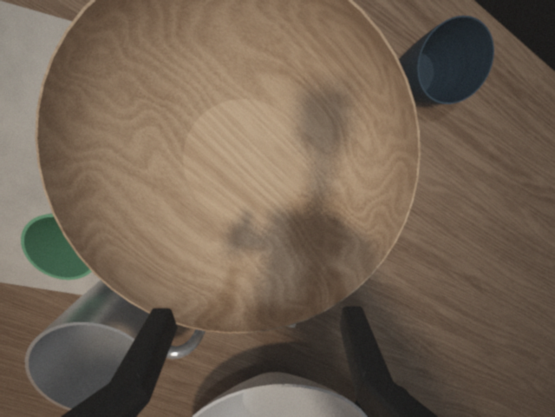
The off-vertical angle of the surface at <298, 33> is 33°.
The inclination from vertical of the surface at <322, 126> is 53°.
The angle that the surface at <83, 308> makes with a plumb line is 1°.
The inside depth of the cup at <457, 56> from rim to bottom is 58 mm.
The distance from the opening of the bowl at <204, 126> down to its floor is 91 mm.
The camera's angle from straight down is 18°.
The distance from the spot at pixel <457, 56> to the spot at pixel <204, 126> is 237 mm.
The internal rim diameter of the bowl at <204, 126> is 257 mm.
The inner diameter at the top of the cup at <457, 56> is 58 mm.
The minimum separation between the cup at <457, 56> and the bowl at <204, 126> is 31 mm.
